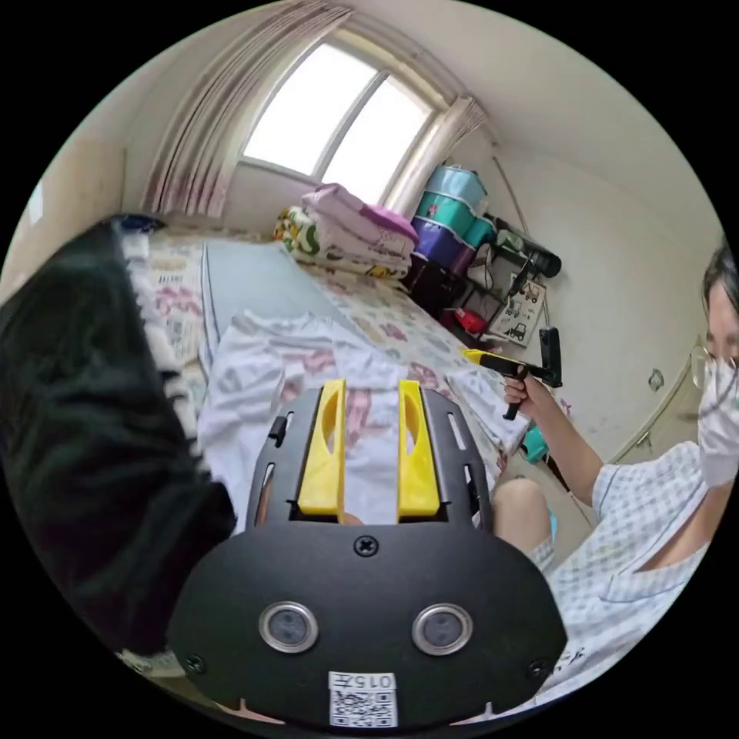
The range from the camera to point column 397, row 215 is 88.9 in.
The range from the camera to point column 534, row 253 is 100.2 in.
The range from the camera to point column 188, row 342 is 25.6 in.
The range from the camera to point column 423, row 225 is 111.7 in.
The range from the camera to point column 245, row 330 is 30.8 in.
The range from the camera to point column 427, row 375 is 51.3 in.
